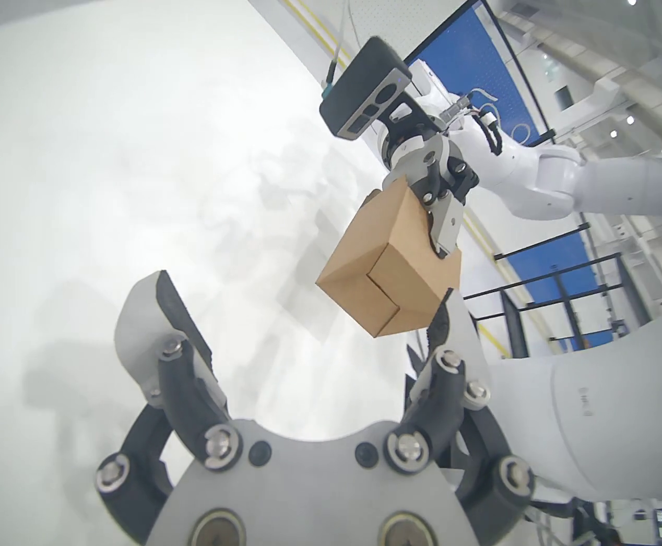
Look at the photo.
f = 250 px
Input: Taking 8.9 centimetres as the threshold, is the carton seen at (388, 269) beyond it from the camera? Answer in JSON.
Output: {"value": true}
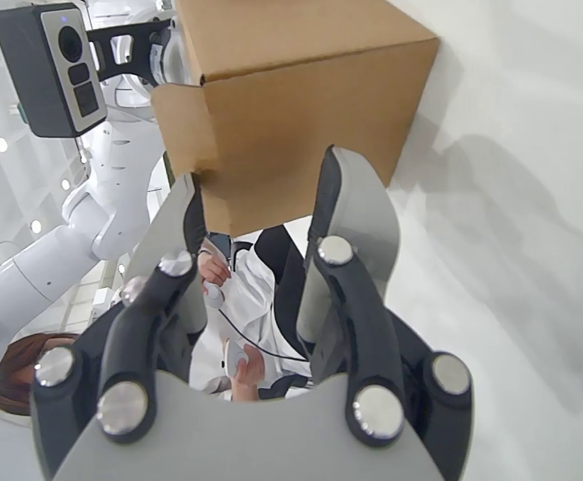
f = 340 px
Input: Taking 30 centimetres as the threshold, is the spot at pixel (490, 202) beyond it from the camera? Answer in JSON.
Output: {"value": false}
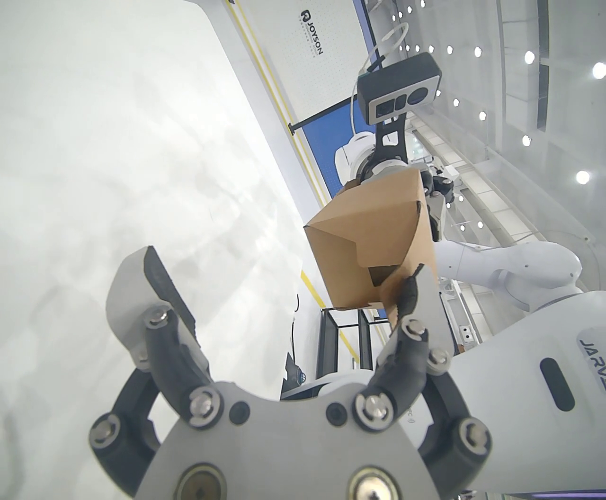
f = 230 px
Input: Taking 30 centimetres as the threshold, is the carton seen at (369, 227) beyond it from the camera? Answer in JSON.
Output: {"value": false}
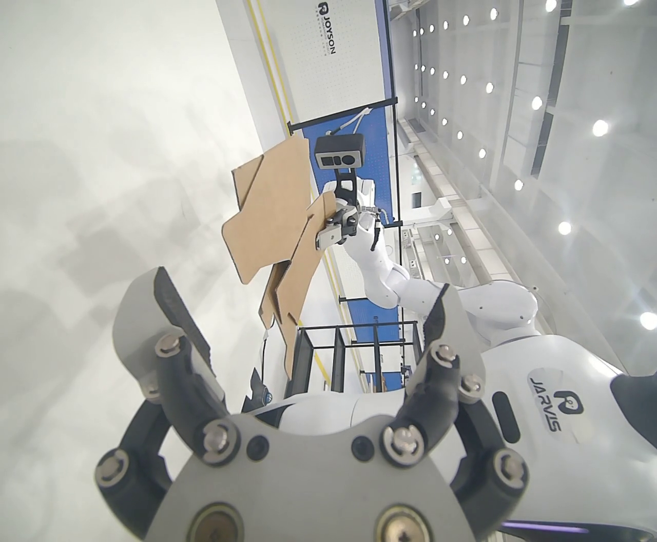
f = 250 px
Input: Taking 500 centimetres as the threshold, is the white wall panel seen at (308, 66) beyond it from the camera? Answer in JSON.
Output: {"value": false}
